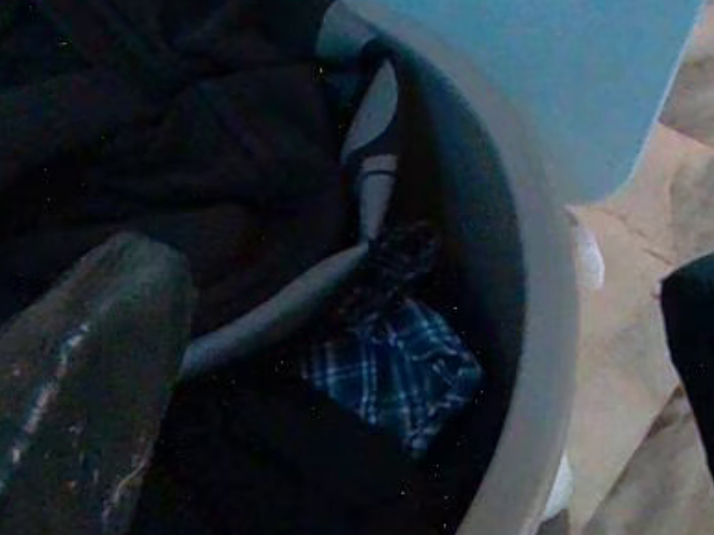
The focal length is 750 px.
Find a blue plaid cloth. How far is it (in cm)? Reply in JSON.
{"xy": [398, 367], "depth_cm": 26.3}
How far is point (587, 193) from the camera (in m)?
0.37
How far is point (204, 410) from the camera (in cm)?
23.4
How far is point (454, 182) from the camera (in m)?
0.27
